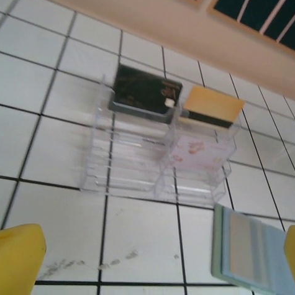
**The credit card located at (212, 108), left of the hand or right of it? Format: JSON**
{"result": "right"}

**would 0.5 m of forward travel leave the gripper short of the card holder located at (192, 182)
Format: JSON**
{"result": false}

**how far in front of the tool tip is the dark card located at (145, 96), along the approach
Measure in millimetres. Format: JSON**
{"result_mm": 226}

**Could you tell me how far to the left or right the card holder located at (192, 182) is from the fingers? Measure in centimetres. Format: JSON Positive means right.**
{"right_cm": 4.5}

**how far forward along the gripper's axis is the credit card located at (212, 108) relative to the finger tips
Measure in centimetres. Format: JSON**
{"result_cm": 25.8}

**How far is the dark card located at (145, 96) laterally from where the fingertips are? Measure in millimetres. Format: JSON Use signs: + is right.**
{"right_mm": -23}

